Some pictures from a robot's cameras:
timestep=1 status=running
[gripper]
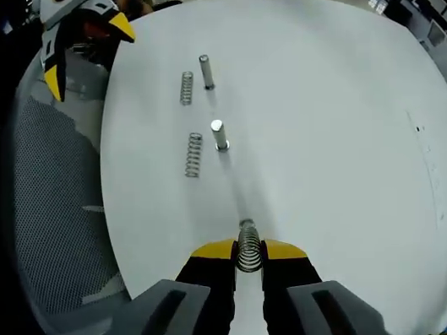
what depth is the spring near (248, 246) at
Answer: It's about 114mm away.
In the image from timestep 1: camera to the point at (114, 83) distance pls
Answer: 262mm, roughly.
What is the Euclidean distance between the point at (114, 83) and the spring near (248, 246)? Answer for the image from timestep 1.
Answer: Roughly 339mm.
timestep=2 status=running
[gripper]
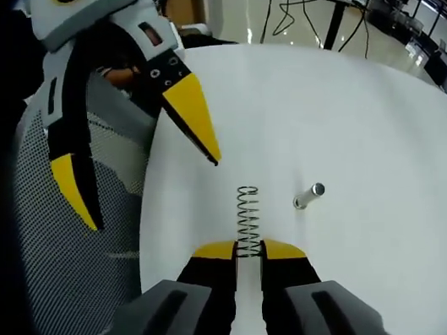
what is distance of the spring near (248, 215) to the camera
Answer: Somewhere near 187mm.
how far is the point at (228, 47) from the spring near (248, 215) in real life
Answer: That's roughly 342mm.
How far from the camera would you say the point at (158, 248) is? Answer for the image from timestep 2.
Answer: That's 183mm.
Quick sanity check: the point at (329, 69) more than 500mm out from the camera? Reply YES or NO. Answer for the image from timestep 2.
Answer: NO
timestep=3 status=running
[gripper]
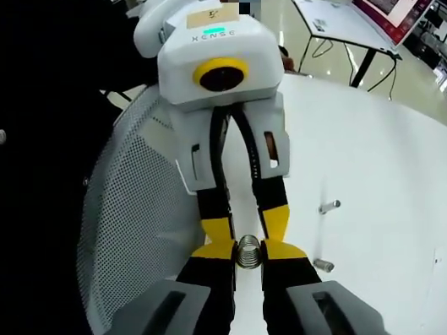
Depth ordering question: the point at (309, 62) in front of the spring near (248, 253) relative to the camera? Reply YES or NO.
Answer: NO
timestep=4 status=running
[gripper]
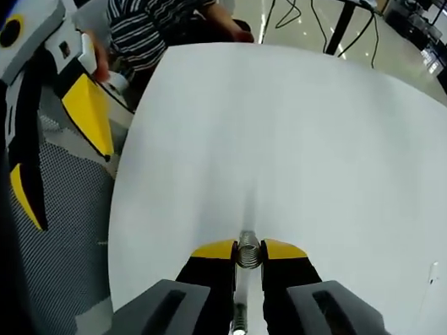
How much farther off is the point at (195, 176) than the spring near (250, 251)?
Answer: 108mm, approximately.
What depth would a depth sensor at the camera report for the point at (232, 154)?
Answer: 218mm.
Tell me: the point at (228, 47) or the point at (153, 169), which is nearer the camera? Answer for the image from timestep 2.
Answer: The point at (153, 169), by the look of it.
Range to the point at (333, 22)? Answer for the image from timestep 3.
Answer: The depth is 281mm.
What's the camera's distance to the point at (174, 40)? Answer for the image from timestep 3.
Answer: Somewhere near 62mm.
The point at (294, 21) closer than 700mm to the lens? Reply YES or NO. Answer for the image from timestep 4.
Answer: NO
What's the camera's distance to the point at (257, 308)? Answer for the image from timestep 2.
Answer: 144mm.
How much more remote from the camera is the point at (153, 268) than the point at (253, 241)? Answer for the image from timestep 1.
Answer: Around 65mm deeper.
